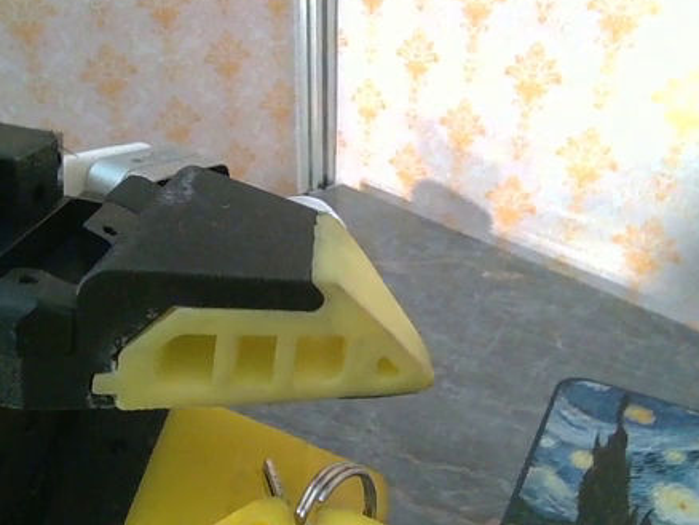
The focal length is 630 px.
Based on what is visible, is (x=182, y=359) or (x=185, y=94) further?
(x=185, y=94)

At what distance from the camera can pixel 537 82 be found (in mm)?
595

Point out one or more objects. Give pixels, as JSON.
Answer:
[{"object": "key ring", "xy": [331, 484]}]

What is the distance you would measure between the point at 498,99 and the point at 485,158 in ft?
0.198

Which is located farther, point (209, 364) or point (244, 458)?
point (244, 458)

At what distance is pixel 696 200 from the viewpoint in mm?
516

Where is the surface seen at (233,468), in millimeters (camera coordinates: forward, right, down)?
(142, -27, 48)

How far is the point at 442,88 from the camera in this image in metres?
0.678

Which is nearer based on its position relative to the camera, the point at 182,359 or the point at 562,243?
the point at 182,359

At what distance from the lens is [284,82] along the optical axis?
0.782 metres

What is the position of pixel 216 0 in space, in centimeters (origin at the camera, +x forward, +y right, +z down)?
(68.5, -14.5, -28.3)

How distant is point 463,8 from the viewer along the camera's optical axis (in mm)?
632

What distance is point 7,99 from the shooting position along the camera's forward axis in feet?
1.888

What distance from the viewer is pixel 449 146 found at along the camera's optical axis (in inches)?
27.20

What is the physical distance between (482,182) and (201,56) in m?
0.337

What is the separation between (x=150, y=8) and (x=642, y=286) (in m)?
0.546

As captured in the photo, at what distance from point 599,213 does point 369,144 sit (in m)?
0.305

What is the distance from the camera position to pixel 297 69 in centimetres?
78.5
